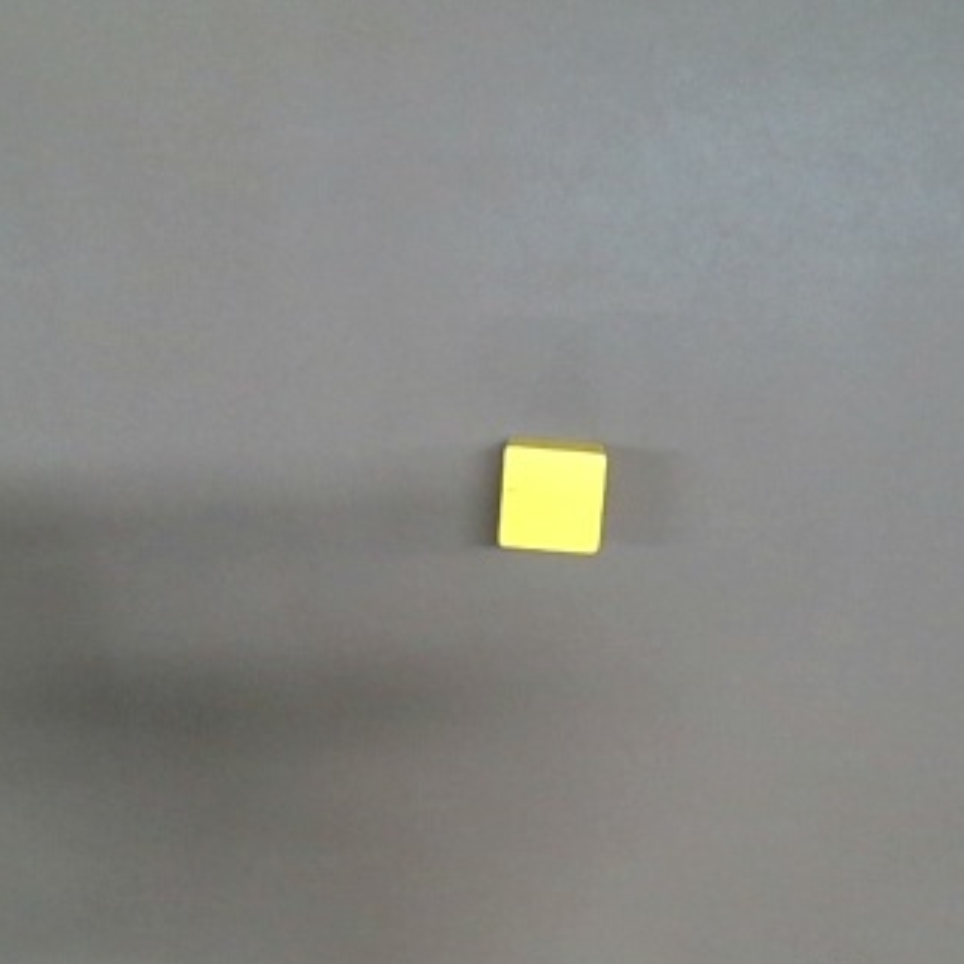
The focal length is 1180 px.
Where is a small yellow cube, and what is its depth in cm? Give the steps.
Position in the image: (550, 480)
Opposite edges: (549, 549), (556, 440)
Span in the image = sqrt((556 - 549)^2 + (549 - 440)^2) = 109 px
Actual span ≈ 5.3 cm
Depth = focal length * actual span / span in the image = 1180 * 5.3 / 109 = 57.4 cm
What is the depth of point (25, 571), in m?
0.631
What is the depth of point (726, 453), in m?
0.609
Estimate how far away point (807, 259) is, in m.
0.587
